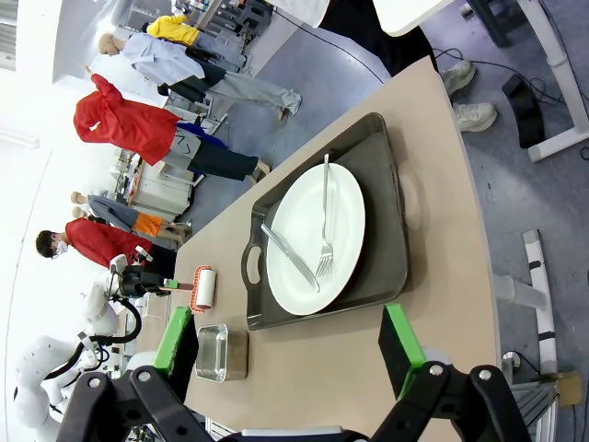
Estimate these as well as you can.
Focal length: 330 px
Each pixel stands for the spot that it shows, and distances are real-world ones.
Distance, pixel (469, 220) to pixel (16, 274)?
497 cm

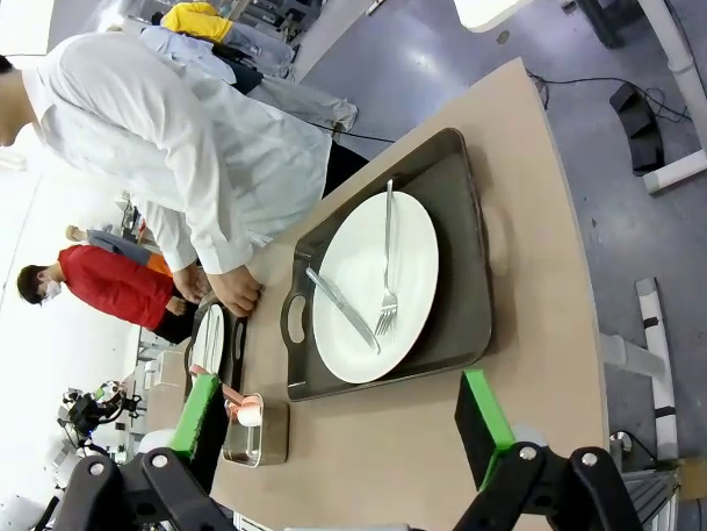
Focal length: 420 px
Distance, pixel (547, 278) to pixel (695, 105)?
73 cm

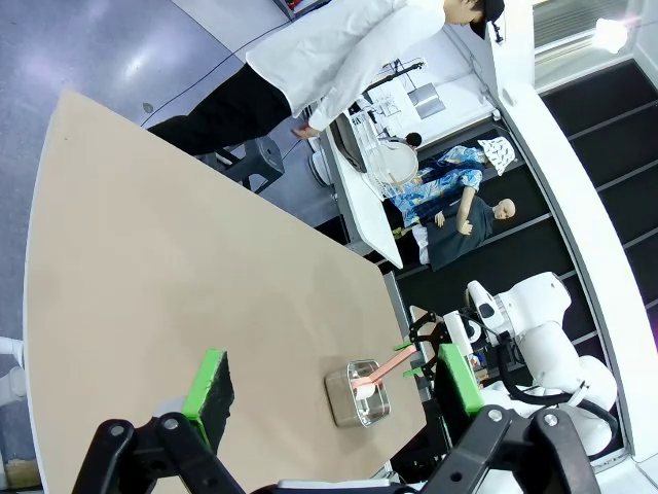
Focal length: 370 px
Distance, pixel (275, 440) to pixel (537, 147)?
335 cm

